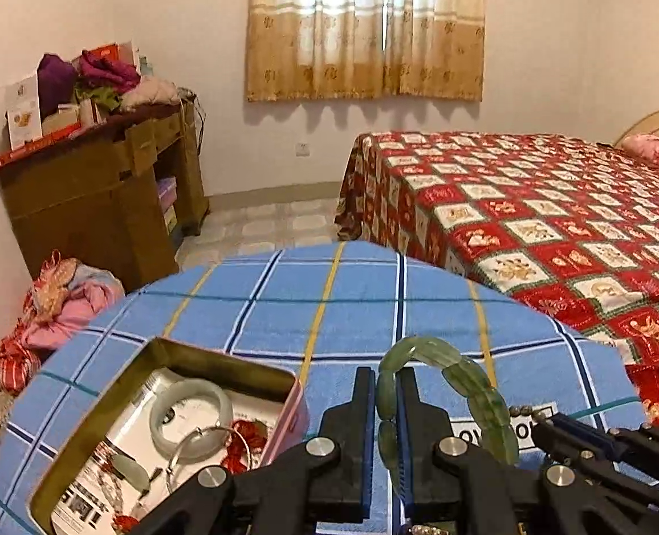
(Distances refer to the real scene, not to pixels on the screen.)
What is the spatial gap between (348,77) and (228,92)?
2.411 ft

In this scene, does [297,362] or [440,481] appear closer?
[440,481]

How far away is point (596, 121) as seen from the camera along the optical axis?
6.179 ft

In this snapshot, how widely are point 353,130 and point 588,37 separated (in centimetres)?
199.8

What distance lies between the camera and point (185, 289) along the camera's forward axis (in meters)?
0.403

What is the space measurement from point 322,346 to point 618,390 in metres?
0.263

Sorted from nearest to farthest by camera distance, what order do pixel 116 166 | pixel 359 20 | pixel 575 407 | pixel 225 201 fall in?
pixel 575 407 < pixel 116 166 < pixel 359 20 < pixel 225 201

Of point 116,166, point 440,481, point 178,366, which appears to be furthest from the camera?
point 116,166

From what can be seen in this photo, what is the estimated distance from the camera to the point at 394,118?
2.133 meters

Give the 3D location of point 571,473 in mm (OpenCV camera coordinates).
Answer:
(52, 46, 54)

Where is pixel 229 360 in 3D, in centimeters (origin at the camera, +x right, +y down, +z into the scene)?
(-7.8, 7.0, 25.6)

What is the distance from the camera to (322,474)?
0.071 meters

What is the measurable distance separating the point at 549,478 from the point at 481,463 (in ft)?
0.055

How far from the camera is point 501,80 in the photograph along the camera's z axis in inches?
77.34

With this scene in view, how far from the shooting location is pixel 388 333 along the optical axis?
0.318 meters

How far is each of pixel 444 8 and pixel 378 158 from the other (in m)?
1.551

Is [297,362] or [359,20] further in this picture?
[359,20]

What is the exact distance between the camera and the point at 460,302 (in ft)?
1.111

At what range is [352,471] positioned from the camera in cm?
7.1

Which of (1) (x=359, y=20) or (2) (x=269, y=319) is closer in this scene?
(2) (x=269, y=319)

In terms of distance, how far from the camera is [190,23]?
1.621m

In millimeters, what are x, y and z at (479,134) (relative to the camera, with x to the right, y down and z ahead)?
(622, -582, 1332)

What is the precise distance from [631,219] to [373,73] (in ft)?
5.719
